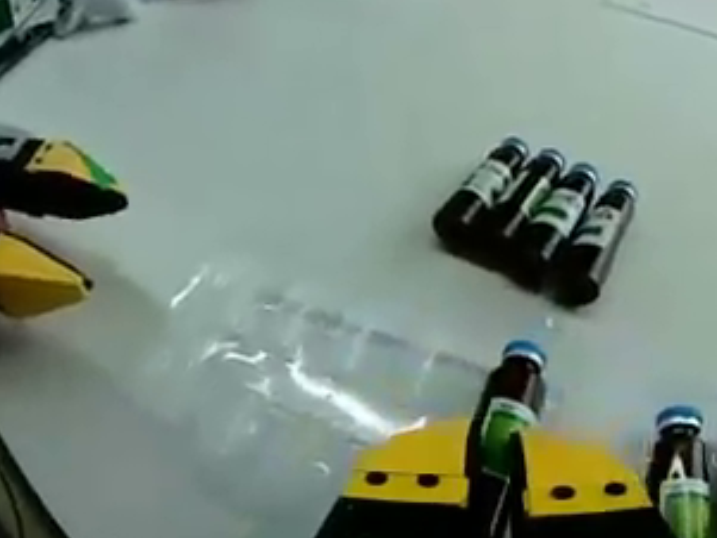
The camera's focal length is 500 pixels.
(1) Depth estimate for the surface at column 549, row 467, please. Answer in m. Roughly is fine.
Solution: The camera is 0.09 meters from the surface at column 549, row 467.
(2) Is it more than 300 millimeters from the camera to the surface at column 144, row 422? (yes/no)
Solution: no
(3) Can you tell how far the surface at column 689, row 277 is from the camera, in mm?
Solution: It's roughly 178 millimeters from the lens.
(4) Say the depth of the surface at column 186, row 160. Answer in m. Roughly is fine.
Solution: 0.27 meters or so.
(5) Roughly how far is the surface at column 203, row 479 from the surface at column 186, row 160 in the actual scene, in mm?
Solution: I get 181 millimeters.
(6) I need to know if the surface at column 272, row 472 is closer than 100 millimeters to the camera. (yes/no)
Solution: no
